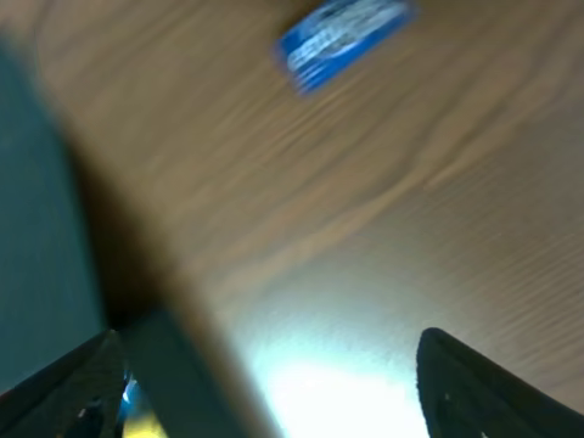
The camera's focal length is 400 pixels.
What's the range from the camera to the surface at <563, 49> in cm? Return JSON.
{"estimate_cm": 25.5}
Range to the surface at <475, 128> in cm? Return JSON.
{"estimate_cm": 26.5}
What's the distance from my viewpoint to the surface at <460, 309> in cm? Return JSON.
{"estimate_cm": 28.0}
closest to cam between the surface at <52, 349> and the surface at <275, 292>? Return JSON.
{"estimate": "surface at <52, 349>"}
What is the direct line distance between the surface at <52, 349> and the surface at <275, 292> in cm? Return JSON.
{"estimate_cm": 14.8}
